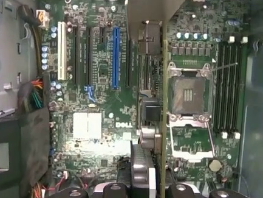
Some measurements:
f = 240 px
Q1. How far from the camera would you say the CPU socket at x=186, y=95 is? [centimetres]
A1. roughly 37.8 centimetres

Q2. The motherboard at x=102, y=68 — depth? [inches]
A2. roughly 14.6 inches

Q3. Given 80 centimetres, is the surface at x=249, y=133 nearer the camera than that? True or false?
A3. true

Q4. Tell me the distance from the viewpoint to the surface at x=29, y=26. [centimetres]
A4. roughly 33.6 centimetres

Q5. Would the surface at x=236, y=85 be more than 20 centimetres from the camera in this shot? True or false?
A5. true

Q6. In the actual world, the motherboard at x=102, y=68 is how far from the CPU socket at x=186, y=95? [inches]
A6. roughly 5.5 inches

